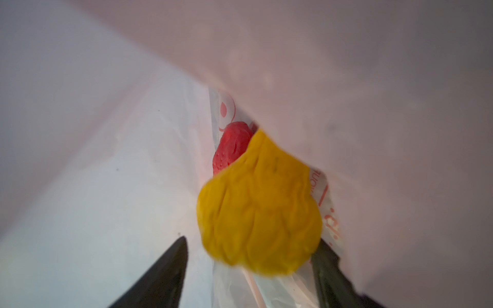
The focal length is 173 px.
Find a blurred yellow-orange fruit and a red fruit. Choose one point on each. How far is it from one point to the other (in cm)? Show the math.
Blurred yellow-orange fruit: at (259, 208), depth ≈ 7.8 cm
Red fruit: at (233, 146), depth ≈ 16.1 cm
Difference in the image plane ≈ 3.3 cm
Depth difference = 16.1 - 7.8 = 8.3 cm
Distance = √(difference in the image plane² + depth difference²) = √(3.3² + 8.3²) = 8.9 cm
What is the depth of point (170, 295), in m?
0.084
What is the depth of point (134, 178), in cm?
33.8
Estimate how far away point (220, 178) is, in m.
0.087
